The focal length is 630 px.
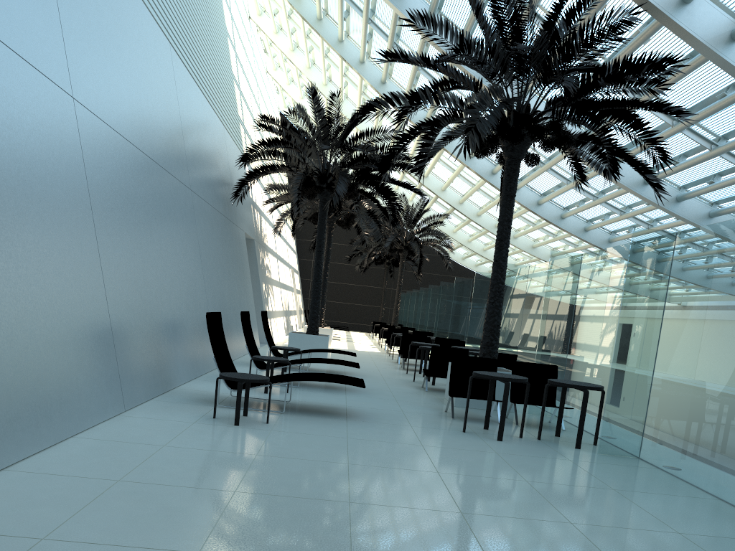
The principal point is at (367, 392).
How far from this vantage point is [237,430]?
653cm

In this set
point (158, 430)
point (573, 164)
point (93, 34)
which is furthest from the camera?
point (573, 164)

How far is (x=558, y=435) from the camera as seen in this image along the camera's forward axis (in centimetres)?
835

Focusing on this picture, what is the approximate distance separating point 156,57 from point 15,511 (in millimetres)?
8846

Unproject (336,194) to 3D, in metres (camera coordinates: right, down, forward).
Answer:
(-0.68, -4.42, 14.03)

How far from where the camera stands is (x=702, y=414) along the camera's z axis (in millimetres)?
6265

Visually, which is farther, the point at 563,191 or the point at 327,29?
the point at 327,29

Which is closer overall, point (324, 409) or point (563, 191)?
point (324, 409)

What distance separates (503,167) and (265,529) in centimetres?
1007

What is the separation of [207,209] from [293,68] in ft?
66.8

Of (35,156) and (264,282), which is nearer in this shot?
(35,156)

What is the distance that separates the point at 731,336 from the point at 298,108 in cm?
1327

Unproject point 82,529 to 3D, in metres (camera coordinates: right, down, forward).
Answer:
(-1.59, 0.77, 3.49)

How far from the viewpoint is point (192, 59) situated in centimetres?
1289

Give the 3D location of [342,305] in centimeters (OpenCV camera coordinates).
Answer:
(-160, -561, 4049)

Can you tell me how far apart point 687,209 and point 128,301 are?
14345 mm

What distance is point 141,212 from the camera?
8278 mm

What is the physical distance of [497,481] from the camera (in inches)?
220

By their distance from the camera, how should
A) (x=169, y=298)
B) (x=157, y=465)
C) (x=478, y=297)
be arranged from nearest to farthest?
(x=157, y=465) → (x=169, y=298) → (x=478, y=297)

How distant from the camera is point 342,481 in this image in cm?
504

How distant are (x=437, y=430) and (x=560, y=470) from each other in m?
1.89

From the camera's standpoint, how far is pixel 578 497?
17.6ft

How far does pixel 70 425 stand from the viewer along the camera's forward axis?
5.51 meters
